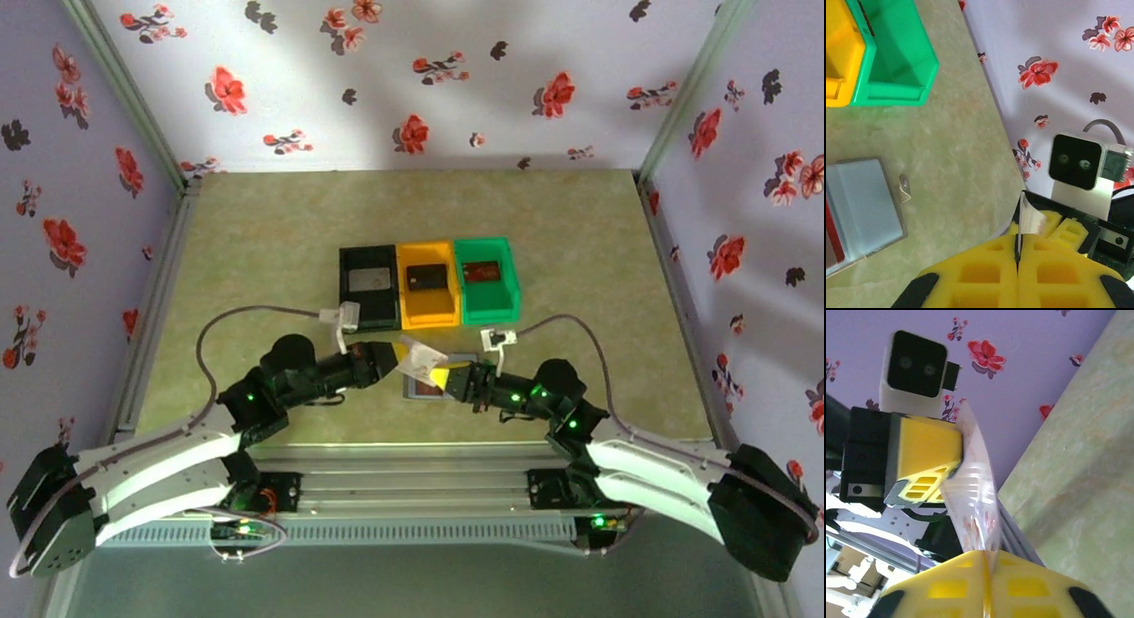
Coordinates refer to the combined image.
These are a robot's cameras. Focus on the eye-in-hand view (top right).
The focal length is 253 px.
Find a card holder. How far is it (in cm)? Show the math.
Pixel: (861, 202)
Edge pixels: (838, 163), (858, 260)
Size in the image = √((858 − 838)² + (260 − 163)²) = 99 px
Actual size ≈ 9.8 cm
Depth = focal length × actual size ÷ size in the image = 253 × 9.8 ÷ 99 = 25.0 cm
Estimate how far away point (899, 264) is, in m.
0.286
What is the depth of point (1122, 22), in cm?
63.5
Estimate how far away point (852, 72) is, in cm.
24.5
